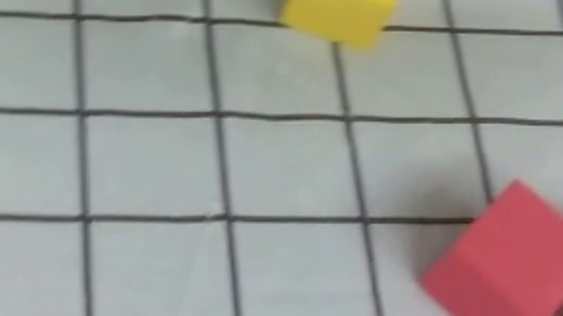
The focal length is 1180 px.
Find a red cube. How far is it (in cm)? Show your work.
Position in the image: (512, 269)
Edge pixels: (470, 229), (556, 311)
Size in the image = sqrt((556 - 470)**2 + (311 - 229)**2) = 119 px
Actual size ~ 3.6 cm
Distance from the camera = focal length * actual size / size in the image = 1180 * 3.6 / 119 = 35.7 cm
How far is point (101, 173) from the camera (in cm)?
40.1
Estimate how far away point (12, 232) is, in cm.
38.5
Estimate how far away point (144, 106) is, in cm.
41.7
